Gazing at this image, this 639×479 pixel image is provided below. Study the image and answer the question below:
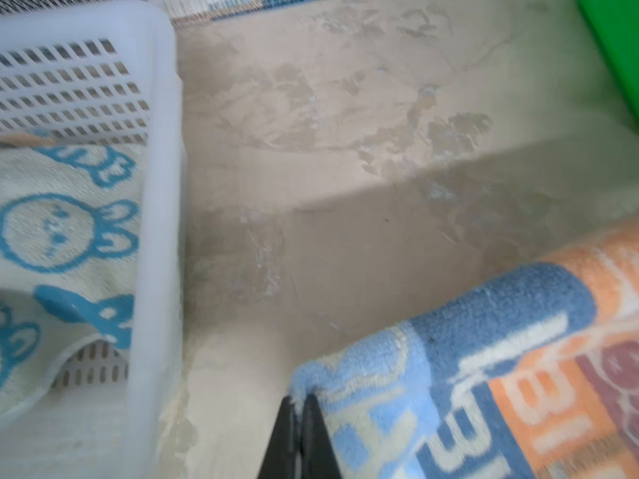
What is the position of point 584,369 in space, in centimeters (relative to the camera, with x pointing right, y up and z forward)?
(17.4, -8.0, 19.4)

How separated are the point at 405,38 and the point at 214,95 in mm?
209

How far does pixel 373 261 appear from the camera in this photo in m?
0.223

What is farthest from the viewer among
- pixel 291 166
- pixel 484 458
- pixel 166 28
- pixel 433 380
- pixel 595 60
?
pixel 595 60

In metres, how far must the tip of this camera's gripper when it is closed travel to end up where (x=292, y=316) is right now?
0.116

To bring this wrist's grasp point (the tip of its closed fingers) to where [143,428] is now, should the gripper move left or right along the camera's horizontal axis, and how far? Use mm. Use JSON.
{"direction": "left", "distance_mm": 58}

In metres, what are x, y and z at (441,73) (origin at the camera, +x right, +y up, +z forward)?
(0.121, 0.155, 0.274)

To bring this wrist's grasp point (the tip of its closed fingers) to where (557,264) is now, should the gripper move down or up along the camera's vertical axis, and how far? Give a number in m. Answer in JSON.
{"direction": "up", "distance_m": 0.039}

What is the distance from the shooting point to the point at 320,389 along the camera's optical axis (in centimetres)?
9.5

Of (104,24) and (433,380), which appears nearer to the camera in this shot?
(433,380)

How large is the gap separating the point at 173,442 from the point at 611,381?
296mm

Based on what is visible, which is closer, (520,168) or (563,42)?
(520,168)

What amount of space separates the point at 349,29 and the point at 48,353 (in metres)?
0.369

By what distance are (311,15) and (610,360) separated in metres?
0.384

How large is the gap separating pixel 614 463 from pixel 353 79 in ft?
1.071

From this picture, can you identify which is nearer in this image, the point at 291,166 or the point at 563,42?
the point at 291,166

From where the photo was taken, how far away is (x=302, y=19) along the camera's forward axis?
0.294 metres

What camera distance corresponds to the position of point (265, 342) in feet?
0.673

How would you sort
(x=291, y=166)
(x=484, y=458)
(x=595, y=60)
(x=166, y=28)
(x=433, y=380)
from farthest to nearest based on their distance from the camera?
1. (x=595, y=60)
2. (x=291, y=166)
3. (x=484, y=458)
4. (x=166, y=28)
5. (x=433, y=380)

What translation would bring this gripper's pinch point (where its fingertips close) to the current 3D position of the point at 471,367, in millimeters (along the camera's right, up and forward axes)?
(64, 3, 11)

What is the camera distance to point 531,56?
280 millimetres

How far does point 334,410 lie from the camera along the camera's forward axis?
0.316 ft

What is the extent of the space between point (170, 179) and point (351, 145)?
0.171 meters

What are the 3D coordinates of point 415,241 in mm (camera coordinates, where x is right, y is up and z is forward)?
(78, -1, 228)

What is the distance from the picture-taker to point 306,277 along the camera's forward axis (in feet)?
0.717

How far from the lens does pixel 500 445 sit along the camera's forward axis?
0.179 meters

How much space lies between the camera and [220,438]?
188 mm
